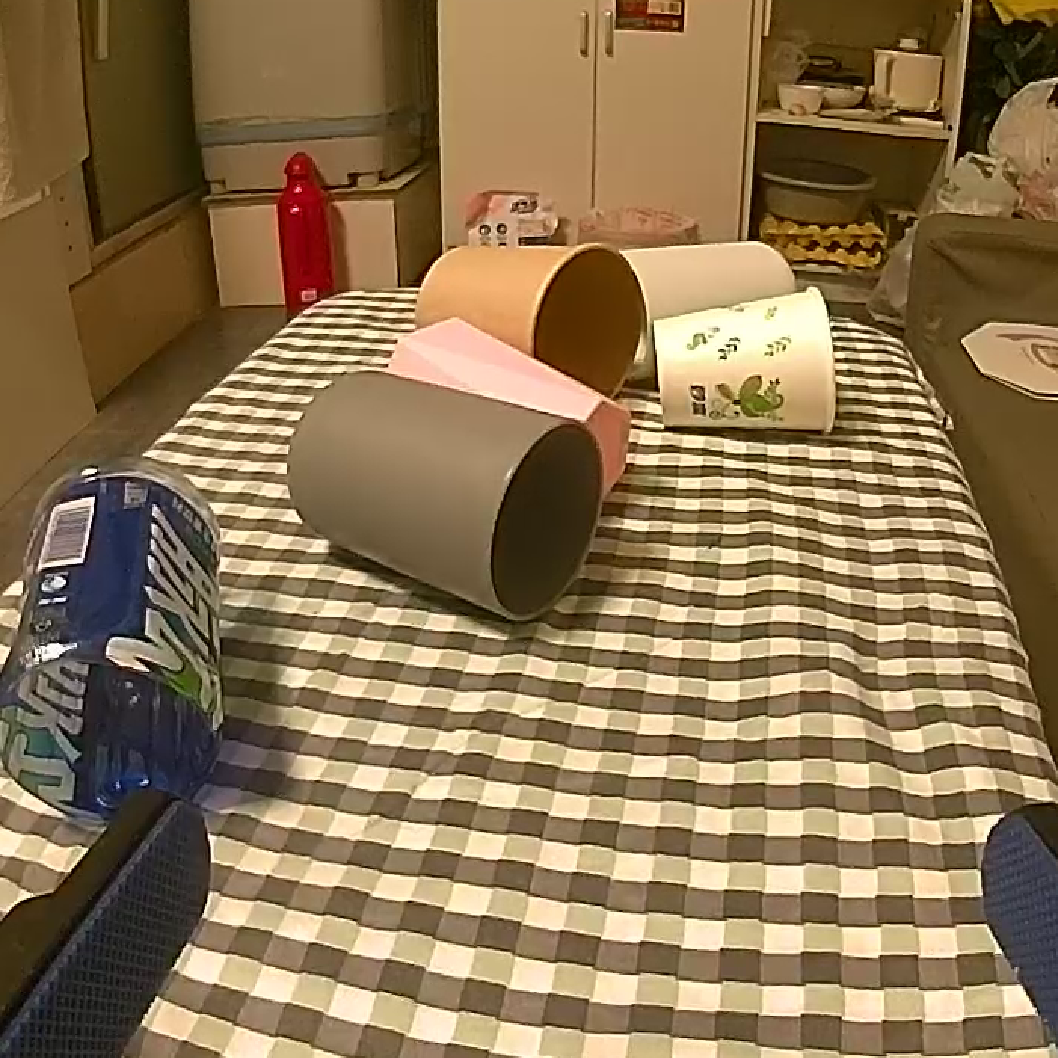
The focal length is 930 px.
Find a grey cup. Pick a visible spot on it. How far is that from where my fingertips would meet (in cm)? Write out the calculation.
Where the fingertips would meet: pixel (606, 788), depth ≈ 12.9 cm
Grey cup: pixel (453, 489), depth ≈ 29.4 cm
Forward = object depth - fingertip depth = 29.4 - 12.9 = 16.5 cm
Right of the fingertips ≈ -4.7 cm
Down from the fingertips ≈ -5.0 cm
Total distance = √(forward² + right² + down²) = √(16.5² + (-4.7)² + (-5.0)²) = 17.9 cm
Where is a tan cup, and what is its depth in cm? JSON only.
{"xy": [580, 332], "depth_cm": 47.7}
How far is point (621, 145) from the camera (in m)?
1.954
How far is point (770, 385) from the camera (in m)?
0.419
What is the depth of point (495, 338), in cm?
39.7
